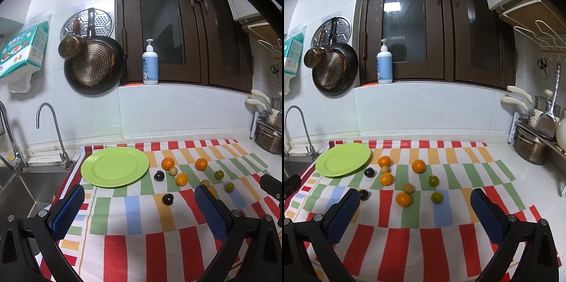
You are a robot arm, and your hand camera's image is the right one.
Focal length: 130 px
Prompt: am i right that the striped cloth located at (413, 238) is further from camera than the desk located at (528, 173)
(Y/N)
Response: N

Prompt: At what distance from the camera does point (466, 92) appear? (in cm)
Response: 50 cm

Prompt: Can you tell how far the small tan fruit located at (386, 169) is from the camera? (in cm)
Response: 36 cm

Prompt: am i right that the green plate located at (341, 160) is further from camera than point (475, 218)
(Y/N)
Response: Y

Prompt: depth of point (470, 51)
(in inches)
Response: 19 in

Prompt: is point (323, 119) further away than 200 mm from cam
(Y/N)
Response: Y

